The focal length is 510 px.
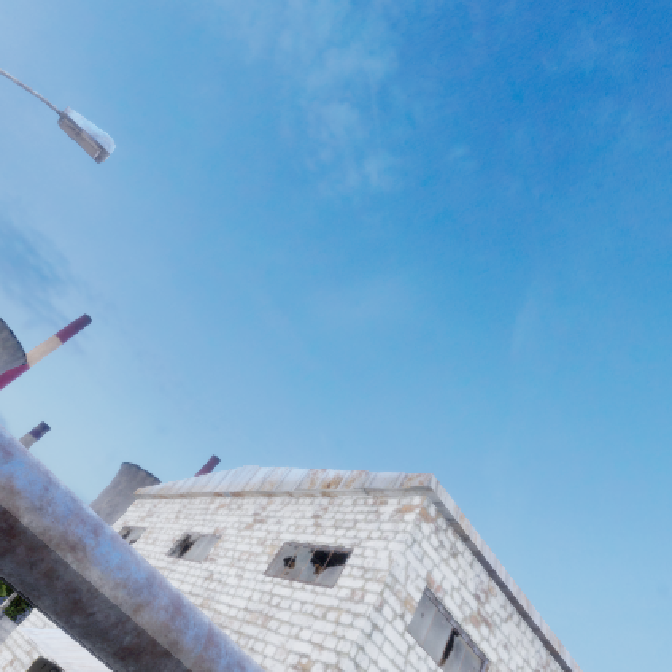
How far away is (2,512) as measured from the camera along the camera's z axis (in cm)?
292

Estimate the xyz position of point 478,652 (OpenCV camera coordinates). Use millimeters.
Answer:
(3381, 7482, 11722)

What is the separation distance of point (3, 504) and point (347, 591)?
9263 millimetres

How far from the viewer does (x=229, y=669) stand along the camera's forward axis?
3.53 m

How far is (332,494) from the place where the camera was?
14.1m

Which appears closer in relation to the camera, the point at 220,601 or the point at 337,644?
the point at 337,644

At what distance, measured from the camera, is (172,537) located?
61.4ft

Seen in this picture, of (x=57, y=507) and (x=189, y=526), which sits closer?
(x=57, y=507)

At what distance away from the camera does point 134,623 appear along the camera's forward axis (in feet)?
10.5

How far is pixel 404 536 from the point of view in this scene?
1105 centimetres

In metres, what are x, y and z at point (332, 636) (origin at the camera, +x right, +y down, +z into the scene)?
(-0.05, 5.99, 9.94)

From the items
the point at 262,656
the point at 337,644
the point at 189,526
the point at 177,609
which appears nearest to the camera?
the point at 177,609

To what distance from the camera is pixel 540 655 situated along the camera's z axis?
1306 centimetres

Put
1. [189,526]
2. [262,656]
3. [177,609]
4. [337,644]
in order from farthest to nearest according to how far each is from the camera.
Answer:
[189,526]
[262,656]
[337,644]
[177,609]

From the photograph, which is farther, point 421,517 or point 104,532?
point 421,517

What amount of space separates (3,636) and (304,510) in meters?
60.1

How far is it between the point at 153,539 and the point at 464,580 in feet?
42.7

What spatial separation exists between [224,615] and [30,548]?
37.5 feet

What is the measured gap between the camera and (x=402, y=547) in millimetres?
10833

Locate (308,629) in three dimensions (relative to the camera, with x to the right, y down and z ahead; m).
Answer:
(-0.55, 6.18, 10.49)

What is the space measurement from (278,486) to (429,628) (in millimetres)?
7296

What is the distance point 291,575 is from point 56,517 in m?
19.3

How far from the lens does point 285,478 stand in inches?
639
